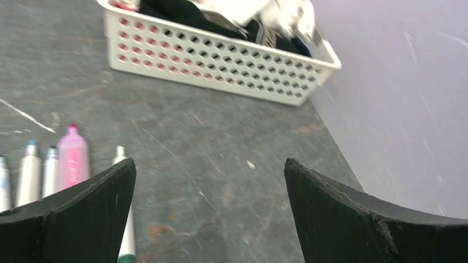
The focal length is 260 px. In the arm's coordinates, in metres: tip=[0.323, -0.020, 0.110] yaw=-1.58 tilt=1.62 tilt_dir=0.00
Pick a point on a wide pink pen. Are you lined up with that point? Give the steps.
Wide pink pen: pixel (73, 146)
Spot straight below the gripper: (175, 228)
Error right in the image ≈ -0.099 m
Error up in the image ≈ 0.055 m
Image right, in the arm's axes = (cos(yaw), sin(yaw)) = (cos(-1.58), sin(-1.58)) = (-0.009, -1.000)
Image up, in the arm's axes = (-sin(yaw), cos(yaw)) = (1.000, -0.009)
Move = error right · image right + error up · image up = -0.099 · (-0.009, -1.000) + 0.055 · (1.000, -0.009) = (0.056, 0.099) m
Target = tip + move = (0.323, -0.020) + (0.056, 0.099) = (0.379, 0.079) m
Length of the move = √(0.056² + 0.099²) = 0.114 m
Lined up (within 0.02 m)? 0.114 ≥ 0.02, so no
